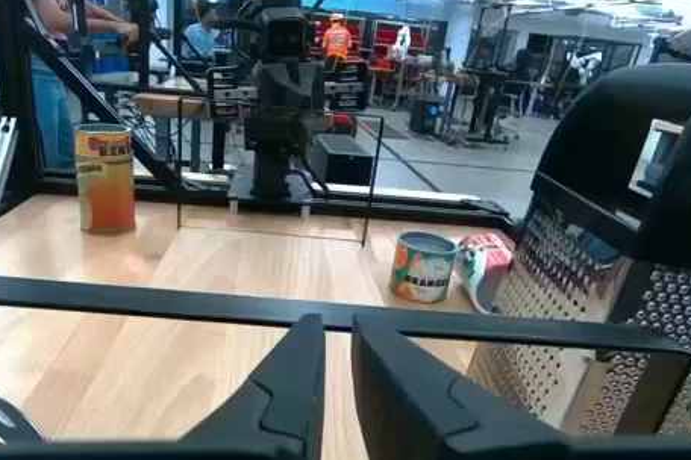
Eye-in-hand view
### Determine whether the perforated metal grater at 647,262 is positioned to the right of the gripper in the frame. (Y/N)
Y

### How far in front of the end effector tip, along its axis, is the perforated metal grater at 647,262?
8.1 cm

